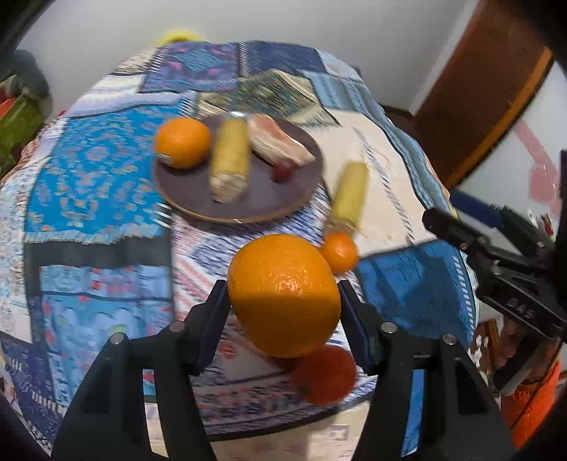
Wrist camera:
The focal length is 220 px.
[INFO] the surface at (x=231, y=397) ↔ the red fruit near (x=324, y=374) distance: 7.2 centimeters
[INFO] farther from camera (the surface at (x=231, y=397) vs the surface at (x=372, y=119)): the surface at (x=372, y=119)
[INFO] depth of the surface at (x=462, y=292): 22.3 centimeters
